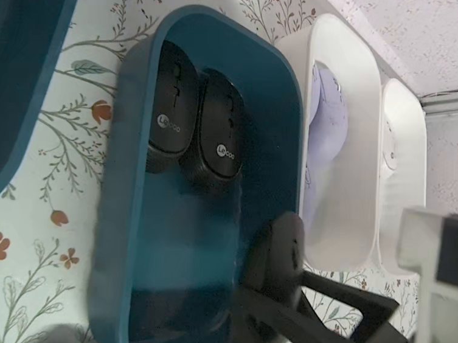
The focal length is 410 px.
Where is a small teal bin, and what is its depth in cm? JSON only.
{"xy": [173, 240], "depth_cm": 32.8}
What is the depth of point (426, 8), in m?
0.596
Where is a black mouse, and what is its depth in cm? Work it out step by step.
Position in the image: (177, 81)
Edges: (167, 167), (182, 49)
Apparent size = sqrt((182 - 167)^2 + (167 - 49)^2) = 119 px
Physical size: about 9.0 cm
Depth = focal length * physical size / apparent size = 410 * 9.0 / 119 = 31.0 cm
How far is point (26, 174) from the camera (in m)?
0.252
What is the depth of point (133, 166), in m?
0.245
